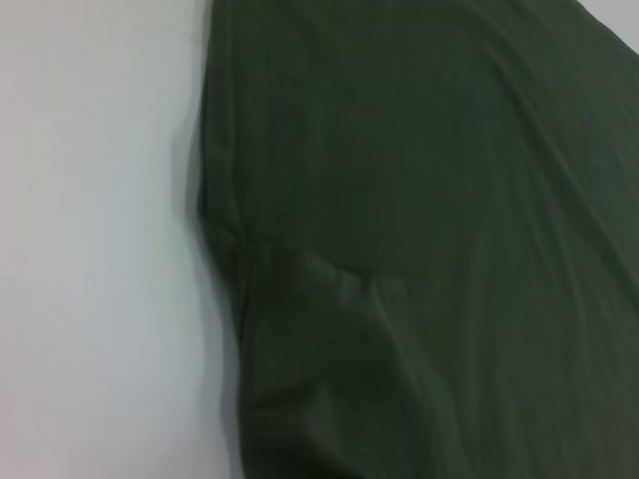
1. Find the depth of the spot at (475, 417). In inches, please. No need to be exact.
12 in
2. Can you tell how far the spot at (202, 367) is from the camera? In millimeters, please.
241 mm
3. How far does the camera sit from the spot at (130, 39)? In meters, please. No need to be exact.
0.29 m
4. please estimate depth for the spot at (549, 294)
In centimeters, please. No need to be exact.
40 cm
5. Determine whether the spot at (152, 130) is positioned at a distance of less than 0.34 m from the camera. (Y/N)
Y
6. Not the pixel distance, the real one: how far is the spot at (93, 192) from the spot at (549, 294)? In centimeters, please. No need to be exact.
27 cm
